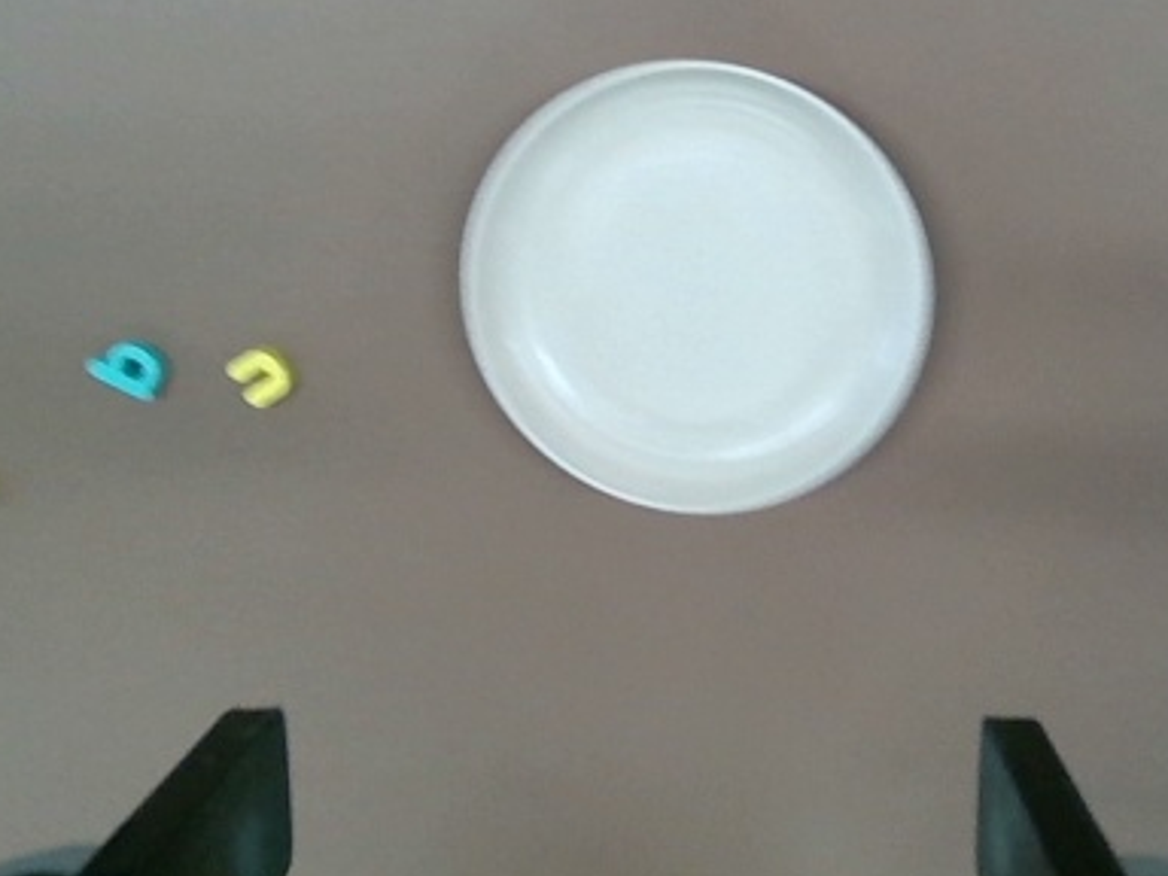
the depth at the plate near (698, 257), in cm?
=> Looks like 52.1 cm.
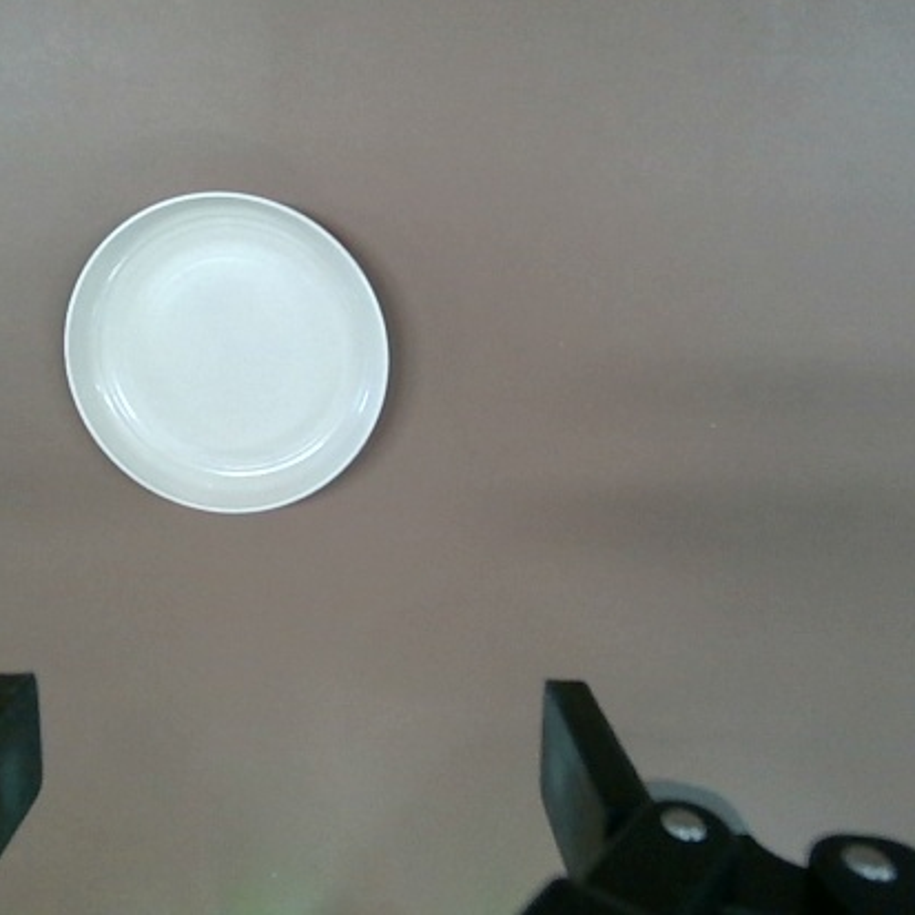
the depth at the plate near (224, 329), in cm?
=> Looks like 53.7 cm.
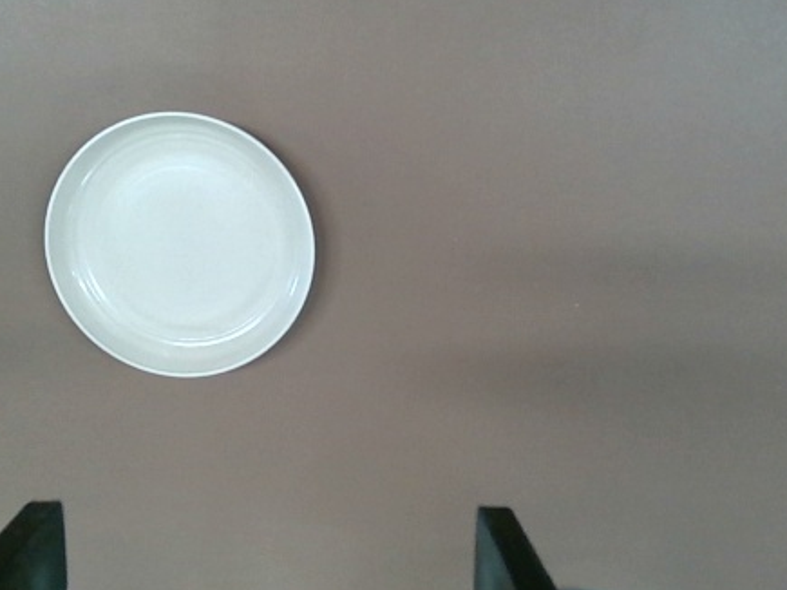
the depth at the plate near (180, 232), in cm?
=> Looks like 53.2 cm.
